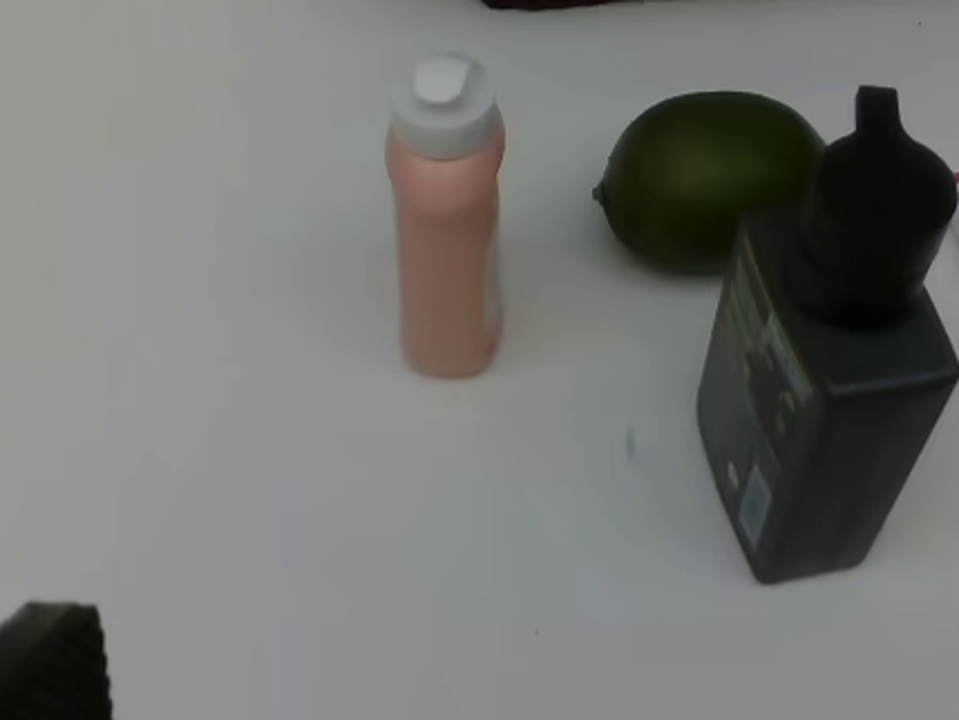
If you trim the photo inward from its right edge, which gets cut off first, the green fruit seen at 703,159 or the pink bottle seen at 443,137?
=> the green fruit
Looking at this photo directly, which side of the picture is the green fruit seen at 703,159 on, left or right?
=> right
